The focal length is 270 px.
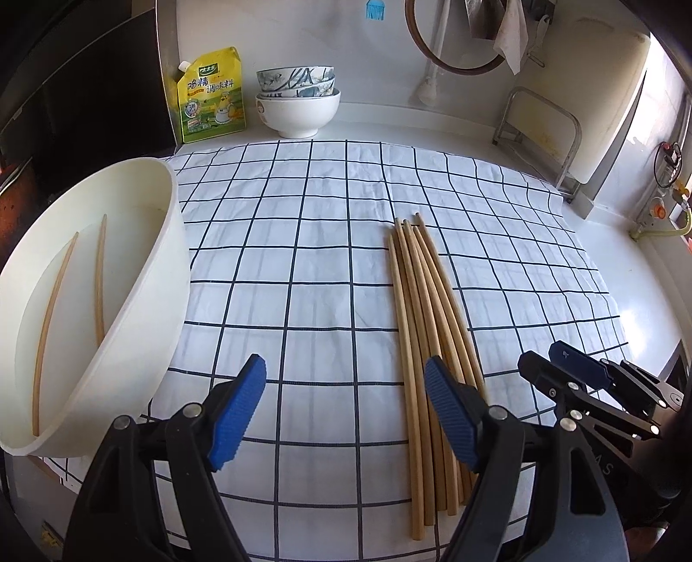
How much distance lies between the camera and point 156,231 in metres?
0.194

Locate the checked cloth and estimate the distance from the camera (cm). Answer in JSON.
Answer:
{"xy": [303, 242], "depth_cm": 22.8}

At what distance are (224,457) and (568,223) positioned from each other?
0.504 m

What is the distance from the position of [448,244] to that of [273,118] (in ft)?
0.989

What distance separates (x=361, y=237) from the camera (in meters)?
0.235

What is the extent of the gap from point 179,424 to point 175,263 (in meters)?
0.109

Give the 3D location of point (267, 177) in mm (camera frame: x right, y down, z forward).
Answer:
(-94, -134, 287)

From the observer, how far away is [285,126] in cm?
33.5

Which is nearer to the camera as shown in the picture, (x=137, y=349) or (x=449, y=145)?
(x=137, y=349)

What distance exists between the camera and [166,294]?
0.414 ft

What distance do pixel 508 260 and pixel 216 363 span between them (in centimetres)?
28.2

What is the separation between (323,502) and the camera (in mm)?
113

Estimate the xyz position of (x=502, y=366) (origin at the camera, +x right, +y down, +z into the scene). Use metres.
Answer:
(0.119, 0.058, 0.170)

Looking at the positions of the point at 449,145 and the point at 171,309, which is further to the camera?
the point at 449,145

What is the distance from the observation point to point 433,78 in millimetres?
363

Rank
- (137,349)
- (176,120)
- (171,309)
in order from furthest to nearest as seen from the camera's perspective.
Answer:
(176,120) > (171,309) > (137,349)

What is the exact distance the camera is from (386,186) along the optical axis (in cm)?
29.1

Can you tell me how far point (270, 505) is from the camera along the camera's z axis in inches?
4.25
